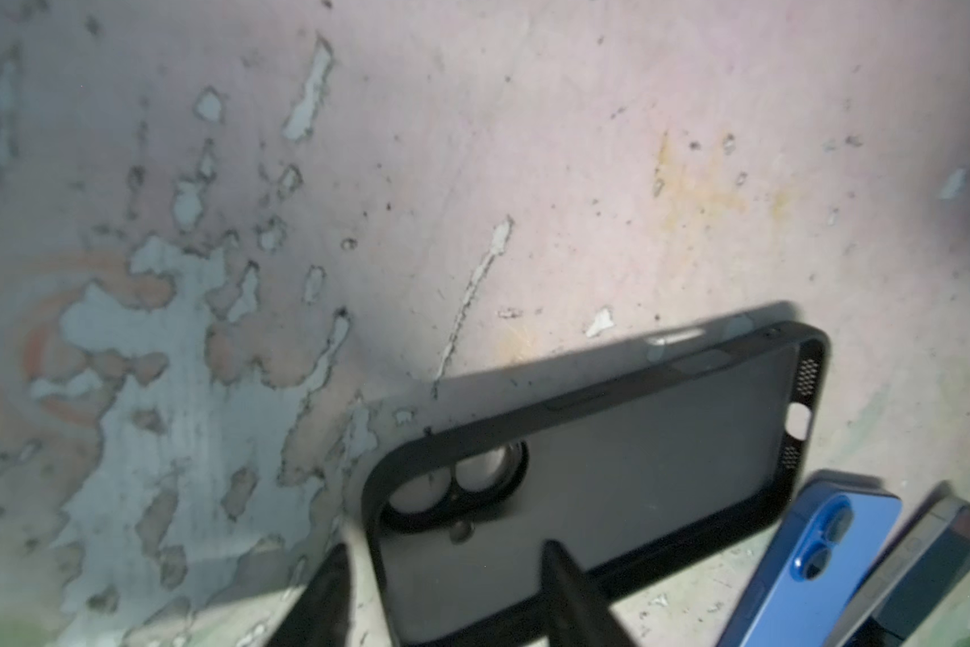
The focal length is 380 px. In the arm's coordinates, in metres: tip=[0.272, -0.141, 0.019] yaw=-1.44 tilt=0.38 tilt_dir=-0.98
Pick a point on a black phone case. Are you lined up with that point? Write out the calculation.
Black phone case: pixel (657, 470)
Going straight down, the gripper lands at: (429, 534)
Offset right in the picture: about 0.077 m
Offset up in the picture: about 0.001 m
Picture right, in the arm's axes = (cos(yaw), sin(yaw)) = (cos(-1.44), sin(-1.44)) = (0.130, -0.991)
Picture up, in the arm's axes = (-sin(yaw), cos(yaw)) = (0.991, 0.130)
Move = offset right * picture right + offset up * picture up = 0.077 * (0.130, -0.991) + 0.001 * (0.991, 0.130) = (0.011, -0.076) m
New position = tip + move = (0.272, -0.141) + (0.011, -0.076) = (0.283, -0.217) m
Distance to move = sqrt(0.011^2 + (-0.076)^2) = 0.077 m
Lined up (within 0.02 m)? 0.077 >= 0.02, so no
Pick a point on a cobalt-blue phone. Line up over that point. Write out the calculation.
Cobalt-blue phone: pixel (835, 527)
Going straight down, the gripper lands at: (429, 534)
Offset right in the picture: about 0.171 m
Offset up in the picture: about -0.040 m
Picture right, in the arm's axes = (cos(yaw), sin(yaw)) = (cos(-1.44), sin(-1.44)) = (0.130, -0.991)
Picture up, in the arm's axes = (-sin(yaw), cos(yaw)) = (0.991, 0.130)
Move = offset right * picture right + offset up * picture up = 0.171 * (0.130, -0.991) + (-0.040) * (0.991, 0.130) = (-0.017, -0.175) m
New position = tip + move = (0.272, -0.141) + (-0.017, -0.175) = (0.255, -0.316) m
Distance to move = sqrt((-0.017)^2 + (-0.175)^2) = 0.176 m
Lined up before moving (within 0.02 m)? 0.176 >= 0.02, so no
